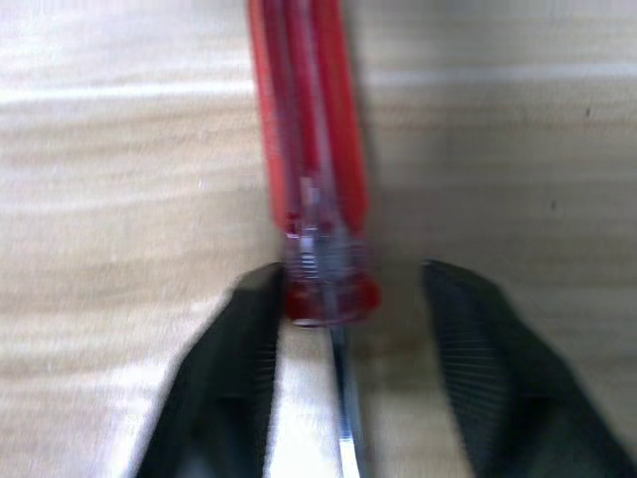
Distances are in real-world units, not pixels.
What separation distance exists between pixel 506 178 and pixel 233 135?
0.249 feet

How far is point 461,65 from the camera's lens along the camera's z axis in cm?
10.9

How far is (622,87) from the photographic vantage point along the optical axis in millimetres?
107

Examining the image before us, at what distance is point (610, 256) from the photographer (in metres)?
0.10

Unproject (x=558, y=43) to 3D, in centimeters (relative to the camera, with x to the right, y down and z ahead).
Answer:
(6.8, -5.5, 10.8)

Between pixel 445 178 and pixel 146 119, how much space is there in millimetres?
85

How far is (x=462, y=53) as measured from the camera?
0.357ft

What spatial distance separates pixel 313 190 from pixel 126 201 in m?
0.05

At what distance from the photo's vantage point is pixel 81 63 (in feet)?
0.37

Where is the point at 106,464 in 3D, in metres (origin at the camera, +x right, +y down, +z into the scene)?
(-0.057, 0.061, 0.105)

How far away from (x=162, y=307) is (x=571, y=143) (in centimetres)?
12.1

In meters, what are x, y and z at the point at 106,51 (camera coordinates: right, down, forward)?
(-0.061, -0.055, 0.113)

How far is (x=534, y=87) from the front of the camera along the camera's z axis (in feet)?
0.35

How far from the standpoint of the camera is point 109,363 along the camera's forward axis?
0.349 ft

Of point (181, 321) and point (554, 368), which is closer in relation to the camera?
point (554, 368)

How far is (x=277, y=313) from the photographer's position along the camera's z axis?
97 millimetres

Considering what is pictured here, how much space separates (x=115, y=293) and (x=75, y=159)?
0.04 metres

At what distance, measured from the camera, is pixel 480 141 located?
0.11 metres

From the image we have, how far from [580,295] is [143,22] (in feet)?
0.47

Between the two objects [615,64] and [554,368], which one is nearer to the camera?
[554,368]
